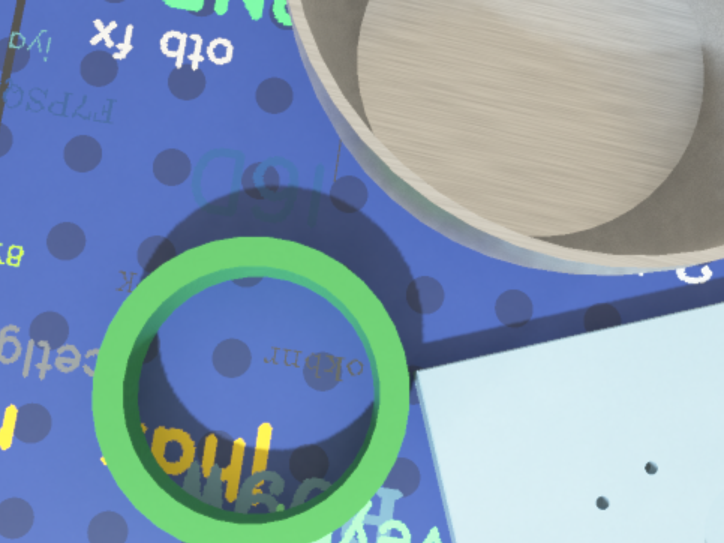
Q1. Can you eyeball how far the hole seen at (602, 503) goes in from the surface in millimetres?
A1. 6

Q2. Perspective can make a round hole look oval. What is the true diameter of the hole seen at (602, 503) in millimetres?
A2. 4

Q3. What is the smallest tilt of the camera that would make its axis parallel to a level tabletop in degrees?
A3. 81

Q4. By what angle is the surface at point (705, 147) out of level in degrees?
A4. 67

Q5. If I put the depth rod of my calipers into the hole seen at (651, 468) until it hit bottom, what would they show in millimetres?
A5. 6

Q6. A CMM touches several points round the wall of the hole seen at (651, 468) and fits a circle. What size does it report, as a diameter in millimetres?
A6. 4

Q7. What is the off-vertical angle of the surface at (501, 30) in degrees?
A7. 90

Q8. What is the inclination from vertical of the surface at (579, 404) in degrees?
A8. 90

